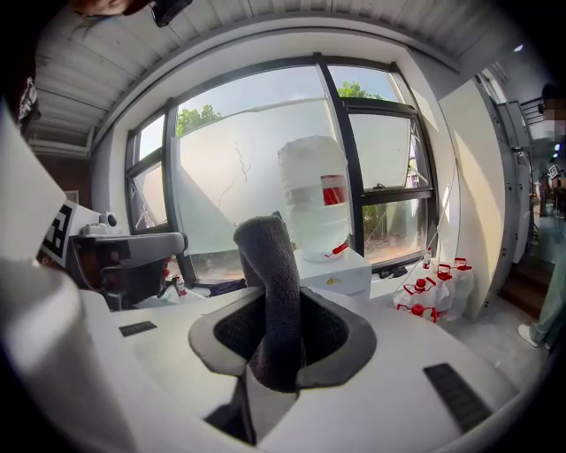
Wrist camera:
Where in the image can you see a folded dark grey cloth?
=> [272, 292]
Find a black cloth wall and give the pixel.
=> I can't find the black cloth wall in this picture.
From where the camera stands, is the surface at [279, 243] or the surface at [222, 214] closer?
=> the surface at [279, 243]
